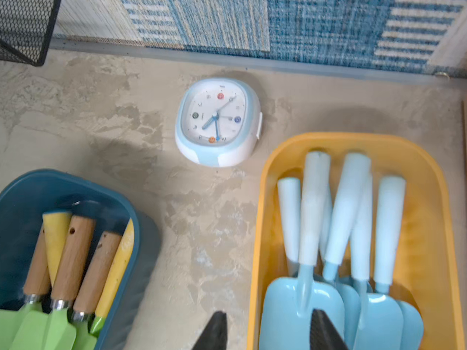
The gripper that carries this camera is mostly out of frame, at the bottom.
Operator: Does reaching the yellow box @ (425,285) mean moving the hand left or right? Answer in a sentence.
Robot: With respect to the fingers, the yellow box is located on the right.
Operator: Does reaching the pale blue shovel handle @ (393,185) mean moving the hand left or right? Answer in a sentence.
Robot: With respect to the fingers, the pale blue shovel handle @ (393,185) is located on the right.
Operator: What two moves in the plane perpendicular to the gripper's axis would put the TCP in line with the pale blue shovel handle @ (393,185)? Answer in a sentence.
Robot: The in-plane displacement from the gripper axis to the pale blue shovel handle @ (393,185) amounts to 128 mm right and 23 mm down.
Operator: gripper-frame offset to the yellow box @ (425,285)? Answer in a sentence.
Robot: In the gripper's frame, the offset from the fingertips to the yellow box @ (425,285) is 146 mm right, 90 mm down and 110 mm forward.
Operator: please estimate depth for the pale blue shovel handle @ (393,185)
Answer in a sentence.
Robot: The pale blue shovel handle @ (393,185) has a depth from the camera of 257 mm.
